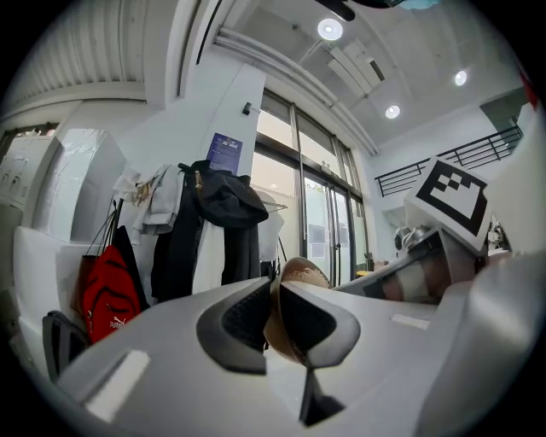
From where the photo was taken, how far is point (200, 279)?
18.36 inches

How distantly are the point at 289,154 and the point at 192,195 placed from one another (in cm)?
189.7

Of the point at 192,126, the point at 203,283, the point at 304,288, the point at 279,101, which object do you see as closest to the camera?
the point at 304,288

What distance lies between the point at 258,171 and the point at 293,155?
0.790 metres

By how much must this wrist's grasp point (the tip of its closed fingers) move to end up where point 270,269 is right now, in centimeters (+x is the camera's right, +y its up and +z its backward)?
(-1.7, -32.3, -74.5)

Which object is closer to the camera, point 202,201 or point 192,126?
point 202,201

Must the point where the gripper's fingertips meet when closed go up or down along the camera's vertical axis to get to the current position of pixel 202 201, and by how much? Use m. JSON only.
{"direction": "up", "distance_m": 0.122}

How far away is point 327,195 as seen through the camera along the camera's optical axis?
2545mm

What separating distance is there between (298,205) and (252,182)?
81.7cm

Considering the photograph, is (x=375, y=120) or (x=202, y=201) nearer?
(x=202, y=201)

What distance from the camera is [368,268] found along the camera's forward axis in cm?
270.8

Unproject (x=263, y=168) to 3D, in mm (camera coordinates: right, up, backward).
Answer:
(-122, 711, -1878)

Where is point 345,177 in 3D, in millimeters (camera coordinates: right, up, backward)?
(2063, 1048, -3227)

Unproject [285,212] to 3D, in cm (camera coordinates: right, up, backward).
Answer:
(20.9, 4.9, -188.8)

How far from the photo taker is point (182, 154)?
3.013 feet

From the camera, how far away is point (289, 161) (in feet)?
7.062

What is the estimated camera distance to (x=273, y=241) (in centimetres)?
90.5

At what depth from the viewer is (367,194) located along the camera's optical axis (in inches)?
137.89

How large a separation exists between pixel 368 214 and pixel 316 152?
2.478m

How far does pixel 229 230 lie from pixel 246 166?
79.8cm

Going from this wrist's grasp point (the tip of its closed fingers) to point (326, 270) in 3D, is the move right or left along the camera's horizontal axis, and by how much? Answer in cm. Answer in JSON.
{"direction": "right", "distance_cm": 96.7}

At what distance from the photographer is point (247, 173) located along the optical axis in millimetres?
1214

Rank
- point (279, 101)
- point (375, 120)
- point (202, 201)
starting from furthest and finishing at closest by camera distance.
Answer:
point (375, 120)
point (279, 101)
point (202, 201)

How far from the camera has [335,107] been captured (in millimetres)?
2901

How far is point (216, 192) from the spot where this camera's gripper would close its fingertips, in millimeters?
547

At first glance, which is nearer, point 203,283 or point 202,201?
point 203,283

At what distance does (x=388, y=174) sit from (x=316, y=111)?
368.1 centimetres
